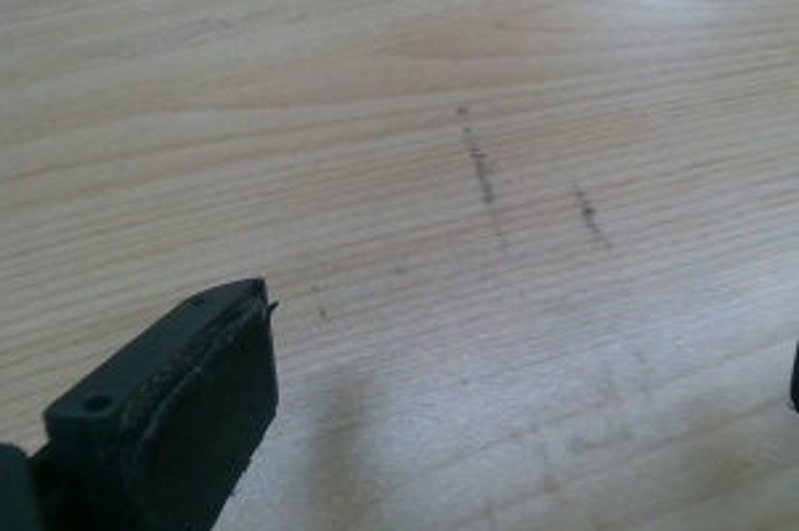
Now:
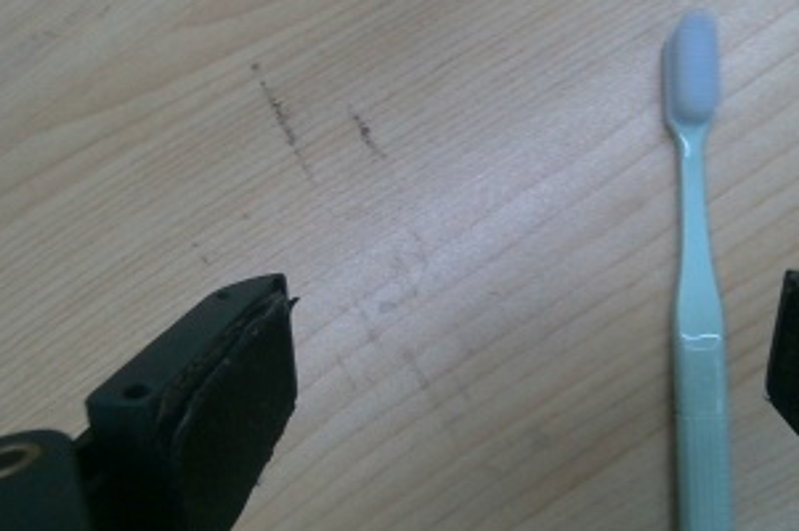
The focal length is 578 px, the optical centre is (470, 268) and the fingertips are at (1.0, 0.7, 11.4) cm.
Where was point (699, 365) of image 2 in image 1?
out of view
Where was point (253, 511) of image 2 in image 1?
out of view
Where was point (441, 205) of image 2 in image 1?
[680, 325]
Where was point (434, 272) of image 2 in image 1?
[659, 412]
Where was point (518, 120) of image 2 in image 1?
[791, 249]
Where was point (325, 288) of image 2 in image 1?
[490, 394]
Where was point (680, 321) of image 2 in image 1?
out of view
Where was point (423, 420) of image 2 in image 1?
out of view
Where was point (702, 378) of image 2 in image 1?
out of view
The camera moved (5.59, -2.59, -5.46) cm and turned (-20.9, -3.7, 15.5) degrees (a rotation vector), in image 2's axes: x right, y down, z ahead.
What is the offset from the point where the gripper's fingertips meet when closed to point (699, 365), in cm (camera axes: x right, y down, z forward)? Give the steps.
Same point in image 1: out of view, so can't triangulate
Estimated depth ~ 14.8 cm
Right of the camera = (x - centre x) * depth / focal length = (699 - 470) * 14.8 / 578 = 5.9 cm
Down from the camera = (y - centre y) * depth / focal length = (365 - 268) * 14.8 / 578 = 2.5 cm
Offset = (right, down, depth) - fingertips = (5.9, 2.5, 14.8) - (1.0, 0.7, 11.4) = (4.9, 1.8, 3.4) cm
Between the fingers? no
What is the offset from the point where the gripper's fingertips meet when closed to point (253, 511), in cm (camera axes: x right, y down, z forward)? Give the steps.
Same point in image 1: out of view, so can't triangulate
Estimated depth ~ 17.2 cm
Right of the camera = (x - centre x) * depth / focal length = (253 - 470) * 17.2 / 578 = -6.5 cm
Down from the camera = (y - centre y) * depth / focal length = (511 - 268) * 17.2 / 578 = 7.2 cm
Offset = (right, down, depth) - fingertips = (-6.5, 7.2, 17.2) - (1.0, 0.7, 11.4) = (-7.5, 6.5, 5.8) cm
Between the fingers? no
